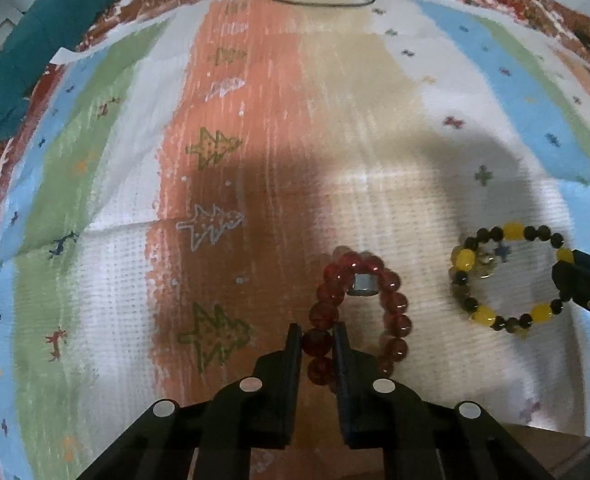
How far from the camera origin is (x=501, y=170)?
0.172 meters

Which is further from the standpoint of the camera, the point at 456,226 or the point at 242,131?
the point at 242,131

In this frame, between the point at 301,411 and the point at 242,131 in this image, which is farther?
the point at 242,131

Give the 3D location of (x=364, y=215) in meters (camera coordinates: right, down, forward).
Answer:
(0.042, -0.016, 0.168)

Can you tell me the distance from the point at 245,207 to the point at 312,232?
0.146ft

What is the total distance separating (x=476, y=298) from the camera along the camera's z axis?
14.4 cm

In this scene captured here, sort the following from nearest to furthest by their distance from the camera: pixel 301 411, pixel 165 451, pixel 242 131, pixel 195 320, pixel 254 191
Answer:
pixel 165 451, pixel 301 411, pixel 195 320, pixel 254 191, pixel 242 131

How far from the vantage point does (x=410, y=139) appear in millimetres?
187

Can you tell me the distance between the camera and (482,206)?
16.4cm

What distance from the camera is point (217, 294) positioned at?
15.2 centimetres

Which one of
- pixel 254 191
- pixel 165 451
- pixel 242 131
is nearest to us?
pixel 165 451

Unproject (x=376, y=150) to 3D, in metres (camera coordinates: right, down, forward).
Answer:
(0.056, -0.064, 0.185)

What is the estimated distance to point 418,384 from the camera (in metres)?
0.129

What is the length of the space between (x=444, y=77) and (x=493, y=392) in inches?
10.95

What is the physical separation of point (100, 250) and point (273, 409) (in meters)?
0.171

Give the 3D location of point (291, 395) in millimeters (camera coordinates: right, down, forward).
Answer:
(-2, 44, 72)

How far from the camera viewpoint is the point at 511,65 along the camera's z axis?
0.803 feet

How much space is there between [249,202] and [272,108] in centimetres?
8.8

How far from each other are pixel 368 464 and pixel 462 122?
25.9 cm

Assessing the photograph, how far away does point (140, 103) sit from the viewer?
22.7 cm

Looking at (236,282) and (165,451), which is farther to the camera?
(236,282)

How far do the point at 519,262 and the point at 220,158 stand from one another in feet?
0.727

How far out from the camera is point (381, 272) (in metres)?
0.143
